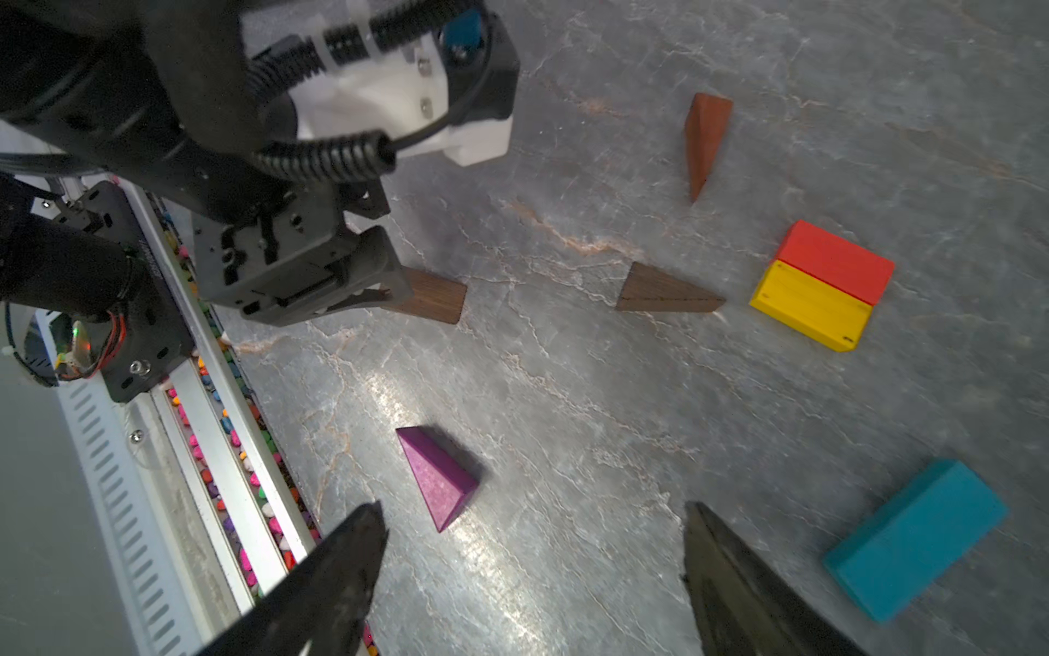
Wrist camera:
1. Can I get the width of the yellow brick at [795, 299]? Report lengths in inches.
1.3 inches
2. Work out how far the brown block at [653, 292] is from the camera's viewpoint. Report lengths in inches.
8.9 inches
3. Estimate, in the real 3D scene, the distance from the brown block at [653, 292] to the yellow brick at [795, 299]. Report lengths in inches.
3.5 inches
